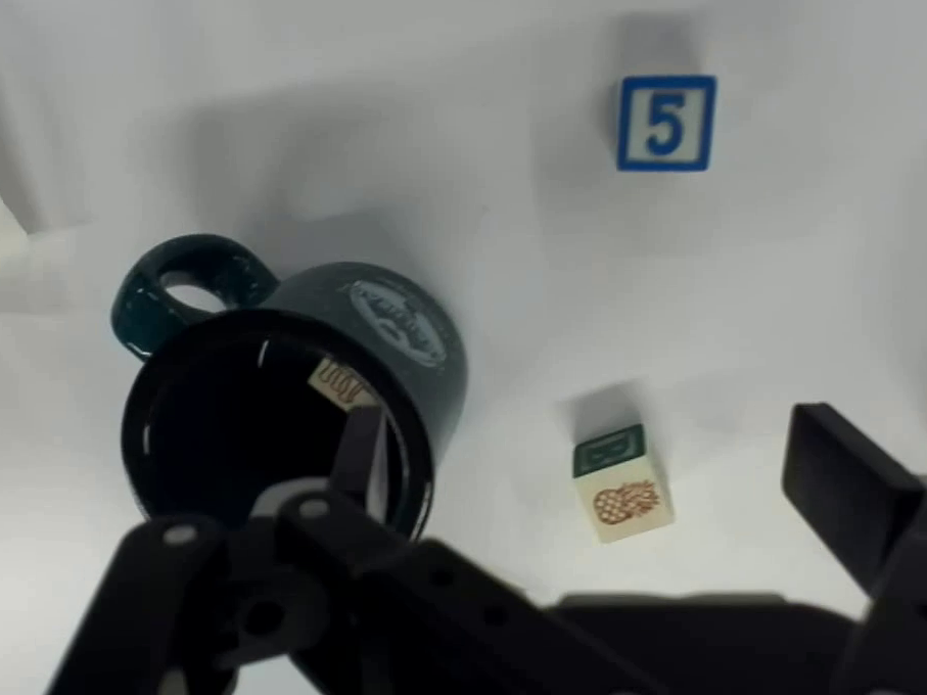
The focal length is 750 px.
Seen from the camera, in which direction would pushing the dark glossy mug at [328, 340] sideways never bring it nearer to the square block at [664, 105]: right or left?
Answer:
left
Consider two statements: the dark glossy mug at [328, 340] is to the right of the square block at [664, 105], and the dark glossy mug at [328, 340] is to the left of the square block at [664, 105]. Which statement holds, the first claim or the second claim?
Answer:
the second claim
